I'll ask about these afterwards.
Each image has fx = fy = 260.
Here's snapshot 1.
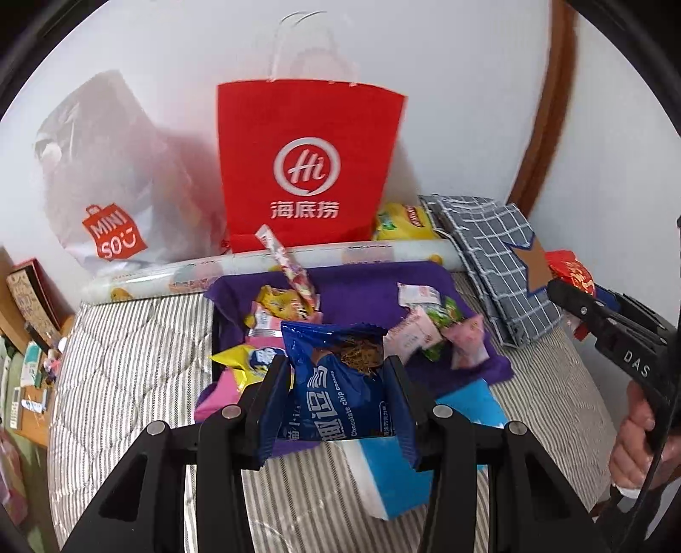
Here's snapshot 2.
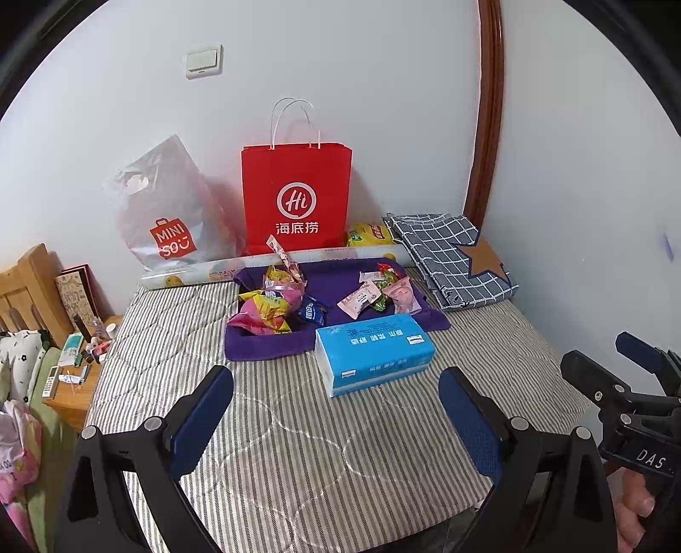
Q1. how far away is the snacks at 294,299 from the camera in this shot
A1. ~16.4 inches

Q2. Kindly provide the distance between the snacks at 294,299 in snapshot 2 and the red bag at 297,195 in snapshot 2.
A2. ~9.8 inches

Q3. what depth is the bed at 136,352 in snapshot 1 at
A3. ~10.3 inches

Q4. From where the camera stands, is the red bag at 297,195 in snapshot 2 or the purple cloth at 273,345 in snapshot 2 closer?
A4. the purple cloth

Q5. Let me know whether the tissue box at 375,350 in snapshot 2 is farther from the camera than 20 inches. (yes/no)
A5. no

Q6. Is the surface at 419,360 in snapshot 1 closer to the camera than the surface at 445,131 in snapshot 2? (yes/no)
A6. yes

